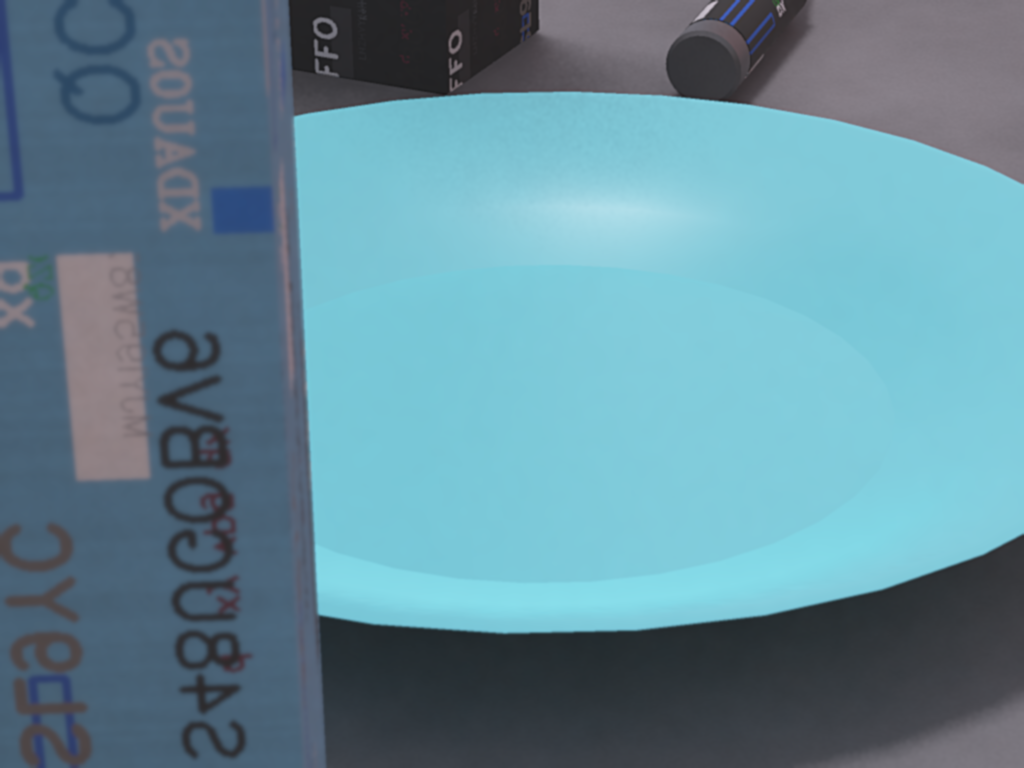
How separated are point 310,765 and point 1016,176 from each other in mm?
379

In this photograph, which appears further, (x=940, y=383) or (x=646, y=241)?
(x=646, y=241)

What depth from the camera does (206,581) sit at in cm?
27.1

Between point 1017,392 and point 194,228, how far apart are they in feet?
0.953

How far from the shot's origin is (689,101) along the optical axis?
0.621 metres

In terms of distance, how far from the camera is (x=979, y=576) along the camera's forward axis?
48.5 centimetres

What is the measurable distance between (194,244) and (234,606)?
38 mm

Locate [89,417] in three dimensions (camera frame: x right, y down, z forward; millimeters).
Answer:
(-39, 3, 263)

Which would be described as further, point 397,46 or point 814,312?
point 397,46

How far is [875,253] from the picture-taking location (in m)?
0.577

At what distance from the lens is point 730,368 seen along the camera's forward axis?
548 millimetres

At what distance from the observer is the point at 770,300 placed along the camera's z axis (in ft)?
1.888

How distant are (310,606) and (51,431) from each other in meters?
0.058

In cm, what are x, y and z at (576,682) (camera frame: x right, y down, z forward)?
(1.0, 4.8, 45.6)

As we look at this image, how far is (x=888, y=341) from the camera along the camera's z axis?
553 mm

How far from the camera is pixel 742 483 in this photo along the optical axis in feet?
1.662

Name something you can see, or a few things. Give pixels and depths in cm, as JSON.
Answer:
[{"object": "plate", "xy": [648, 360], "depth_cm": 55.2}]

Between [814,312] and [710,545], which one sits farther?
[814,312]
